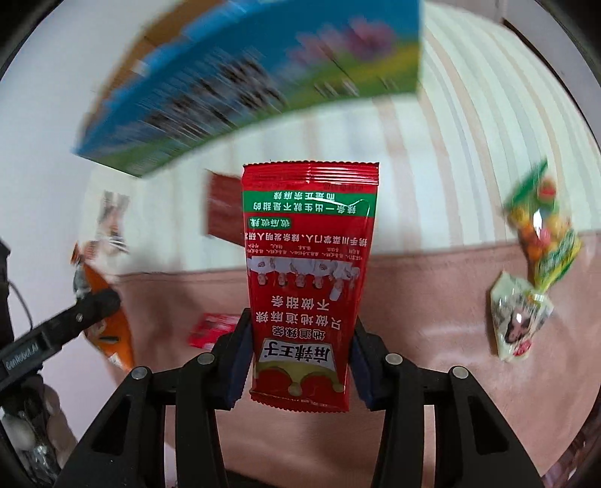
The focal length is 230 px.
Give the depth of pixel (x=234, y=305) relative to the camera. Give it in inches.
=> 10.0 in
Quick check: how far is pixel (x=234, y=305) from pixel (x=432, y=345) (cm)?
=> 21.3 cm
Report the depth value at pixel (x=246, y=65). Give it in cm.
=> 11.6 cm
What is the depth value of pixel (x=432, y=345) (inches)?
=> 6.9 in
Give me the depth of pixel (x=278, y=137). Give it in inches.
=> 8.4 in
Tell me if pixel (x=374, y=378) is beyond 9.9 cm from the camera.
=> No
